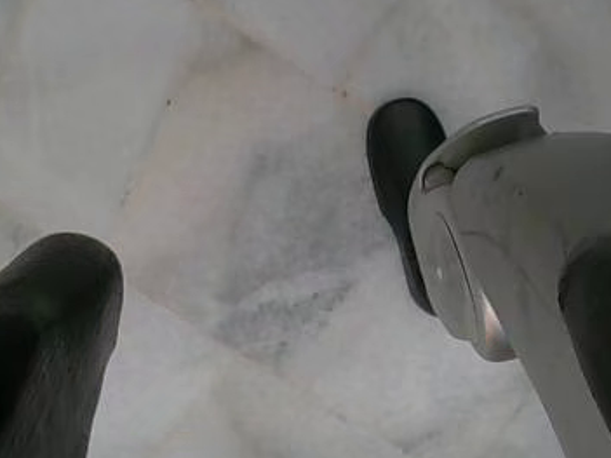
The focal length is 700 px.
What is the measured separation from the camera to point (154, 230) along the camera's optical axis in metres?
0.629

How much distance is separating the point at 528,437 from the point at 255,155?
1.206 ft

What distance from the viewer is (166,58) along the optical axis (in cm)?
59.8

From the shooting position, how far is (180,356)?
653 millimetres

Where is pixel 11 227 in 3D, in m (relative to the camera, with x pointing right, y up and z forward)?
(-0.267, 0.001, 0.632)

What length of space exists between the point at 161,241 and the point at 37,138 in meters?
0.140

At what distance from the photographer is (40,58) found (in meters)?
0.600

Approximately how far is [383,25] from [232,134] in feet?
0.515

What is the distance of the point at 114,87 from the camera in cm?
60.4

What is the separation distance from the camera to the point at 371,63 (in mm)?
597

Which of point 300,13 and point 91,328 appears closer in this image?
point 91,328

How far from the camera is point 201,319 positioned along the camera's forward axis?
0.645 metres

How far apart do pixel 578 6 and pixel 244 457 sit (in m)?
0.501

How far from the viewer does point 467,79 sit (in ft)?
1.965

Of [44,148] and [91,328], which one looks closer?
[91,328]

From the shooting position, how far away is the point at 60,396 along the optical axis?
7.4 cm

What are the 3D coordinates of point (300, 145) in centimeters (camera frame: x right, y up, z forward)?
(-0.5, 7.2, 61.2)

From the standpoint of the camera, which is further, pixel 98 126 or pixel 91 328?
pixel 98 126

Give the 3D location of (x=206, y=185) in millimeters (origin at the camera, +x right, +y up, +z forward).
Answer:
(-88, 38, 620)

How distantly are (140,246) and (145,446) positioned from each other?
0.650 ft

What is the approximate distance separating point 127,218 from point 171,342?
0.122 metres
